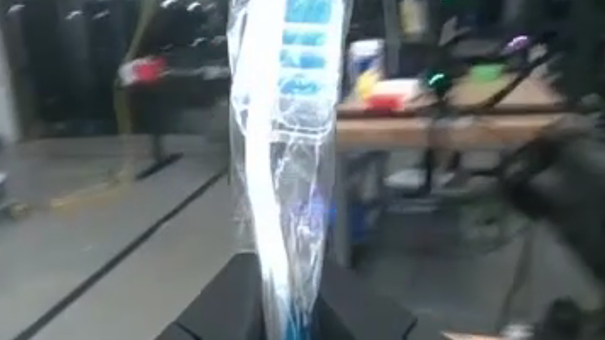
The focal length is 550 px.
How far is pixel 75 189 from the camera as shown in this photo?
4.20 meters

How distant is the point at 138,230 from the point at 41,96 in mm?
2483

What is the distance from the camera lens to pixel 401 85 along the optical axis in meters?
1.98

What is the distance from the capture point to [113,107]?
486.0 cm

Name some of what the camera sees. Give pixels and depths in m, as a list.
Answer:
- wrapped toothbrush (282, 114): 0.096 m

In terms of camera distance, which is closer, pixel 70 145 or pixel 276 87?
pixel 276 87

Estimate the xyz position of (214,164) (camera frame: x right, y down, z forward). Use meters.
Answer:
(-0.762, -0.051, 4.687)

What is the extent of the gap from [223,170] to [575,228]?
13.460 feet

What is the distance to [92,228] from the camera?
11.127 feet

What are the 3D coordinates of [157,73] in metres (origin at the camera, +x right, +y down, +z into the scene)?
(-1.181, -0.778, 4.349)

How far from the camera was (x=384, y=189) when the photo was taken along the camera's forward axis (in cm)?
293.4

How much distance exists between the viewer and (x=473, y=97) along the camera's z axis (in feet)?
5.96

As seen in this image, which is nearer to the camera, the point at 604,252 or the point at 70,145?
the point at 604,252

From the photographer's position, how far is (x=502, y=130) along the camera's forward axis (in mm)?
1530

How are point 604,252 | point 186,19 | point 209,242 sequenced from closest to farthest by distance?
point 604,252
point 209,242
point 186,19

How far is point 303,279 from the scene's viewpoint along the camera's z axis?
91 mm

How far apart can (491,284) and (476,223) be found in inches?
23.33

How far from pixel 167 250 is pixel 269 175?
304.6 cm
